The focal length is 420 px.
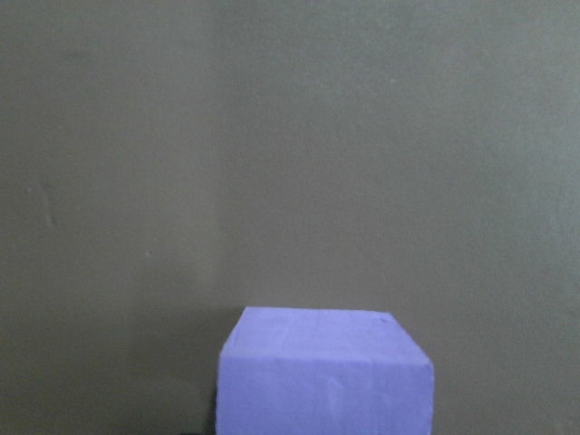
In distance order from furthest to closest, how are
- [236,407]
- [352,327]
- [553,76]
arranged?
[553,76] > [352,327] > [236,407]

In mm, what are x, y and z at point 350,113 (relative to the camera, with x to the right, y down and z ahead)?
(25, -43, 176)

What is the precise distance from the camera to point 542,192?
0.575 ft

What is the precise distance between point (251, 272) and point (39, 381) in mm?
102

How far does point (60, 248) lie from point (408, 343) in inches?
5.72

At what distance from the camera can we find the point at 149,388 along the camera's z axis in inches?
7.01

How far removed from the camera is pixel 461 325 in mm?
176

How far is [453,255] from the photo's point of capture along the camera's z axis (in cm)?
17.6

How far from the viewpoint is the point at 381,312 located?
17.6 cm

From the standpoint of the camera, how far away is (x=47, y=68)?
0.583 ft

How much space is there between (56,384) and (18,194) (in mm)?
83

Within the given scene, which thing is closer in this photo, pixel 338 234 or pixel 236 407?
pixel 236 407

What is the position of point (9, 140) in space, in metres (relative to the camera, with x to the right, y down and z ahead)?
(-0.120, -0.032, 0.178)

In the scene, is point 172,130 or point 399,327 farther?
point 172,130

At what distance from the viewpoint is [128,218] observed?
178mm

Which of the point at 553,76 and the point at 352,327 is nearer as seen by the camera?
the point at 352,327

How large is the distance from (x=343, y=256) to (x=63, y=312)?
0.397ft

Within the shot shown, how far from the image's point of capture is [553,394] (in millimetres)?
176

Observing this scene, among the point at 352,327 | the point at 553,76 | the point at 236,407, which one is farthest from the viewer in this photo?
the point at 553,76

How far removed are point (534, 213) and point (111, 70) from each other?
188 millimetres

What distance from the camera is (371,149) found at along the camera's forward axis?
17.6 cm

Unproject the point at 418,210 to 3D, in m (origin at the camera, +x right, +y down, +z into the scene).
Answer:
(0.053, -0.002, 0.176)

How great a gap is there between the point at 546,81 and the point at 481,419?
0.475 ft
